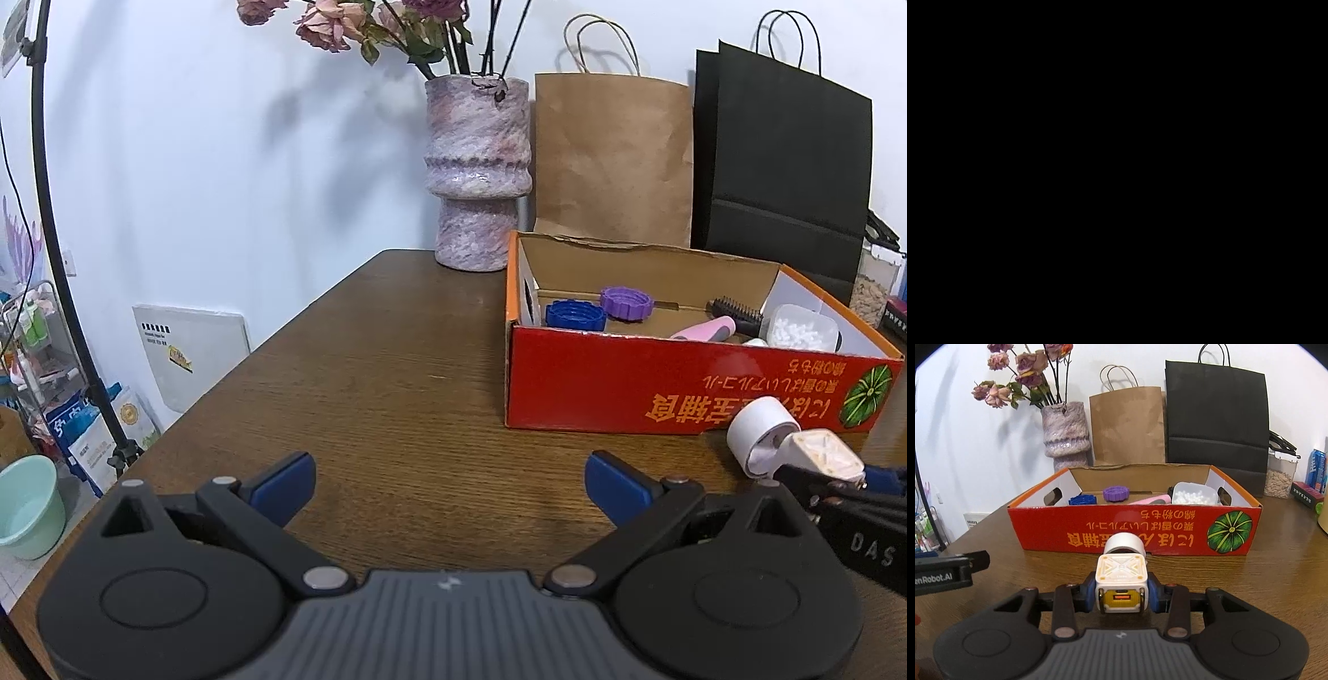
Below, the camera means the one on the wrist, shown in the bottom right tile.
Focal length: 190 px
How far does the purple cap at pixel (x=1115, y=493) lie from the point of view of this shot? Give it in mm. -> Approximately 379mm.
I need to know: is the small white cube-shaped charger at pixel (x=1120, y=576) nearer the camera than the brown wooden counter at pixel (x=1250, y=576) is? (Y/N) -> Y
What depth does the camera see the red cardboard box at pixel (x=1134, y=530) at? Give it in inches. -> 8.6in from the camera.
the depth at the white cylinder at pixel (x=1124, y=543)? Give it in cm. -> It's 19.3cm away.
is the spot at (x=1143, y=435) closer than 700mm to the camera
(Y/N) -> Y
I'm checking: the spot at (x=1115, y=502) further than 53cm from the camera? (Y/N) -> N
